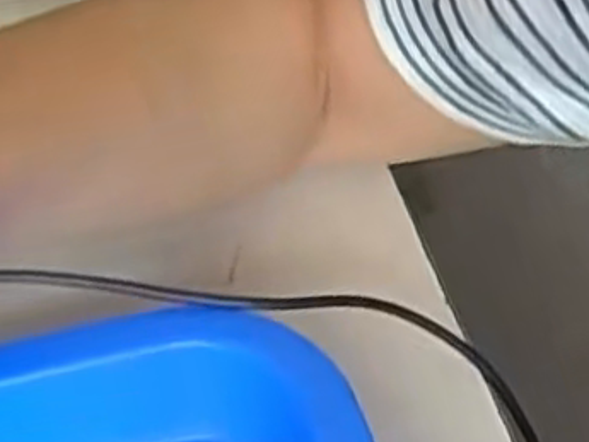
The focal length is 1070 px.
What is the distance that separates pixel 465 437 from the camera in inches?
12.49

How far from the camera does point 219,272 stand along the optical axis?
36.0 centimetres

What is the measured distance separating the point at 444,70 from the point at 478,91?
0.011 metres

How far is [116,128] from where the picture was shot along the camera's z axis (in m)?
0.283

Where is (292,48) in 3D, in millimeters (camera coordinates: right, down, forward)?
(-1, -53, 329)

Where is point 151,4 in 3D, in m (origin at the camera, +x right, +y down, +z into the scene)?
(-0.042, -0.063, 0.309)

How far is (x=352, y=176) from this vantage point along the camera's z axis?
0.370 meters

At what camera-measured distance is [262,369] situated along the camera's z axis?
0.962 ft

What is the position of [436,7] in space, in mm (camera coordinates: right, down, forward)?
(38, -58, 292)

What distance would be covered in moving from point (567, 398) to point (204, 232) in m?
0.828

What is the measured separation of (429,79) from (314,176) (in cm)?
7.4

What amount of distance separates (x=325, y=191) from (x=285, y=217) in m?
0.016

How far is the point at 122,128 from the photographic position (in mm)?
284

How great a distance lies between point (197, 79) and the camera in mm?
306

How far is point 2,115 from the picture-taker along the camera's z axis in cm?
25.5

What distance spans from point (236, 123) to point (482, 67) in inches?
2.94

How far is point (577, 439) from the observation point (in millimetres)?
1113
